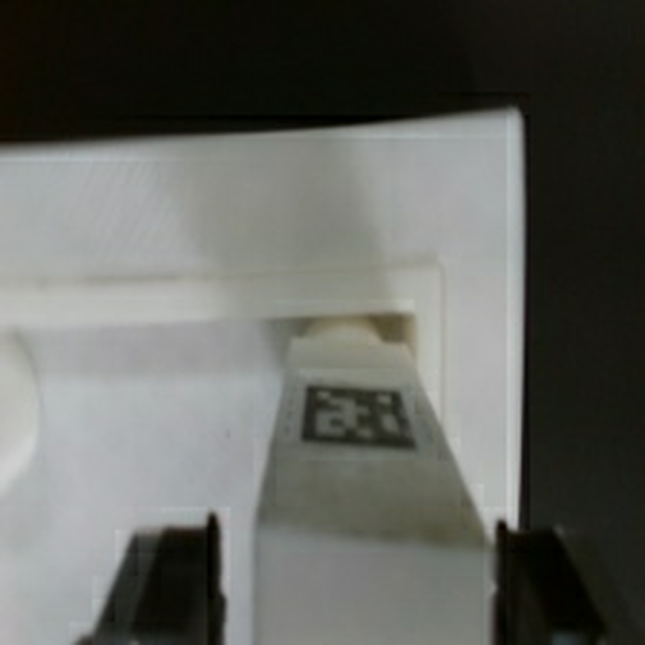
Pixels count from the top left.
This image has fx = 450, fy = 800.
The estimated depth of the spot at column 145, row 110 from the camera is 14 centimeters.
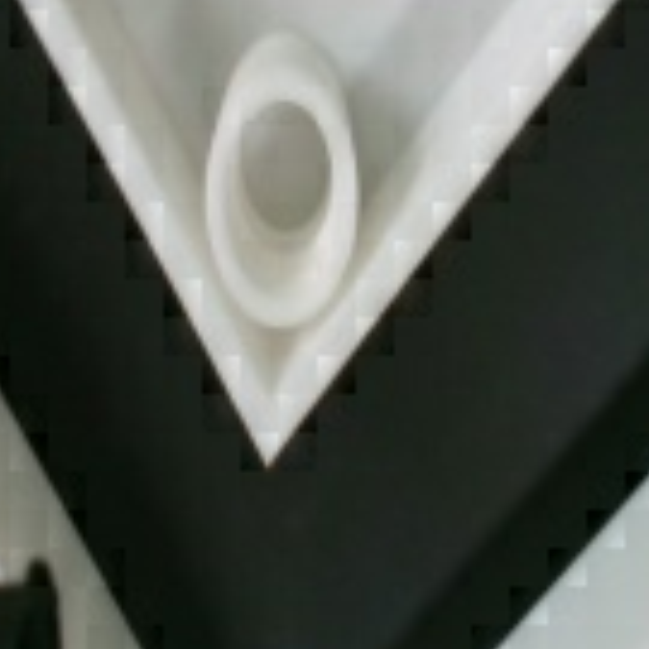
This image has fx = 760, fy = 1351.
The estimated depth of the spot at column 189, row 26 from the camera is 18 centimeters.
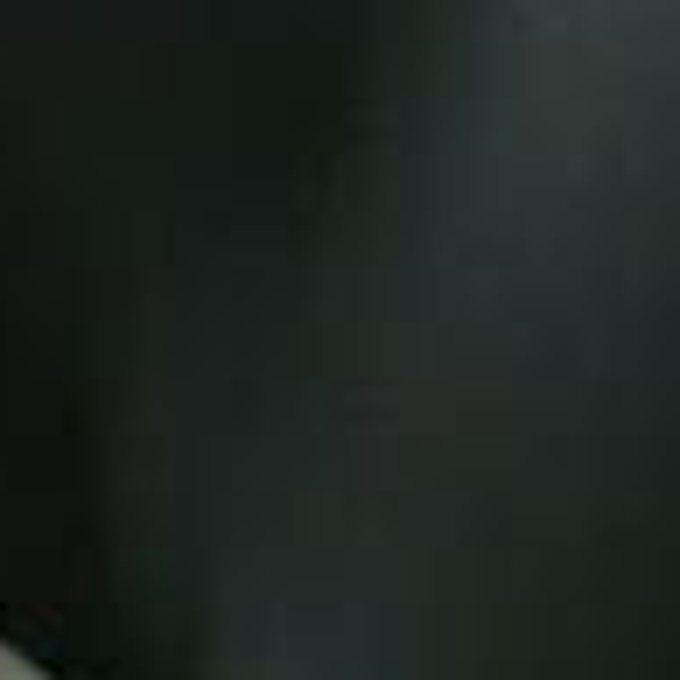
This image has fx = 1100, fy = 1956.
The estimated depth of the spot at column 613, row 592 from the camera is 16 centimeters.
